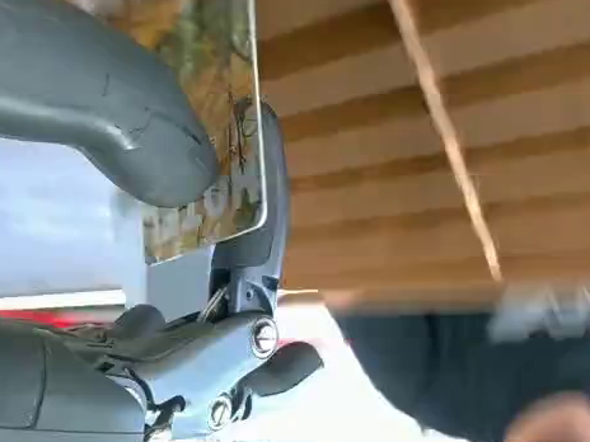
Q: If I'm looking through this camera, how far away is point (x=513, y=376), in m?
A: 0.827m
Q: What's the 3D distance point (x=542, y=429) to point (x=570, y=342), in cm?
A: 12.7cm
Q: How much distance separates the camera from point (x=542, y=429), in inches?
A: 31.6in
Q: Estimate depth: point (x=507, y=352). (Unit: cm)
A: 82.5cm
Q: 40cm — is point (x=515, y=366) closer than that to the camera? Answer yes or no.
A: no
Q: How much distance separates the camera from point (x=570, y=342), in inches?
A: 32.7in
